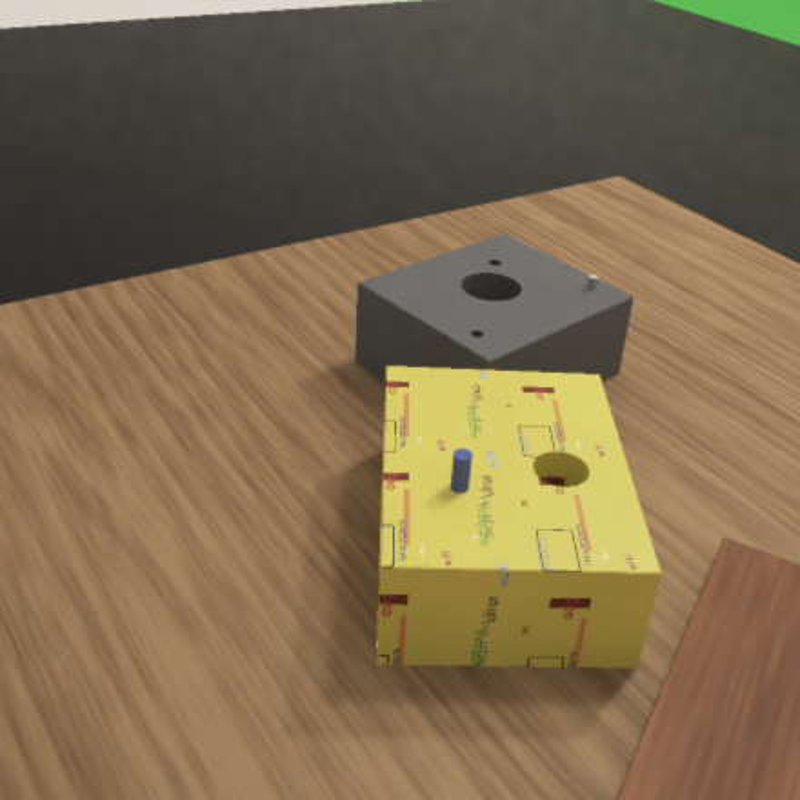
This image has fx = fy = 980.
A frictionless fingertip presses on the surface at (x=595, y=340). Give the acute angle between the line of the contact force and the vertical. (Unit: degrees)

90°

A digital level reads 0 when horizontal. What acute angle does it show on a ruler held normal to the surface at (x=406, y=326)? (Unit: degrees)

1°

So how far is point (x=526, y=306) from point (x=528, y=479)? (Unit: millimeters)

147 mm

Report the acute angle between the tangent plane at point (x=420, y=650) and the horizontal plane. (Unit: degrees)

90°

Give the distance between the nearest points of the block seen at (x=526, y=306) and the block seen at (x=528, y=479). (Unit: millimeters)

7 mm

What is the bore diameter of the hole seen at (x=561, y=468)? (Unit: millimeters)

24 mm

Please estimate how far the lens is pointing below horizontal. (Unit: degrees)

34°

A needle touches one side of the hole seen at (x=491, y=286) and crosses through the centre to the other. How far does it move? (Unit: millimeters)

34 mm

